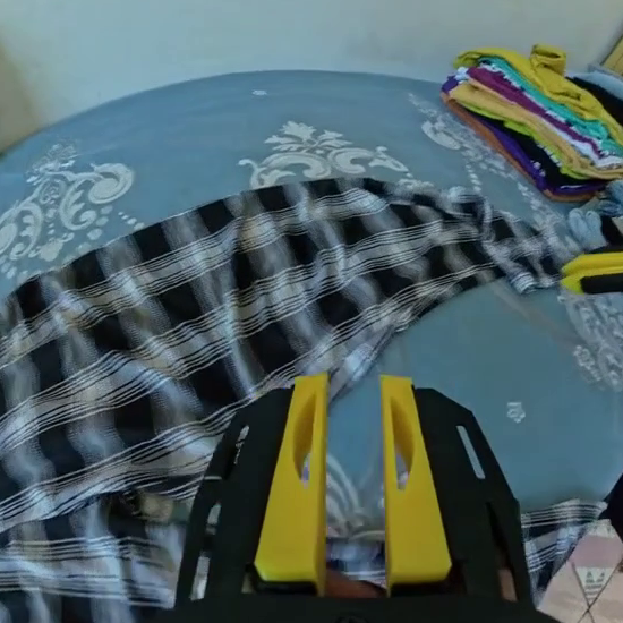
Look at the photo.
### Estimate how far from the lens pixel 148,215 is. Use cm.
Approx. 34.0 cm.

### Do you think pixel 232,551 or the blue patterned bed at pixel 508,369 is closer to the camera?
Pixel 232,551.

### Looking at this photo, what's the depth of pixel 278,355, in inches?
Approx. 10.4 in.

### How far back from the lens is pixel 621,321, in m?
Approx. 0.380 m.

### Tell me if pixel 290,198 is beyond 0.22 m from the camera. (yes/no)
Yes.

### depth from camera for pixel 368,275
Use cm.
Approx. 32.4 cm.

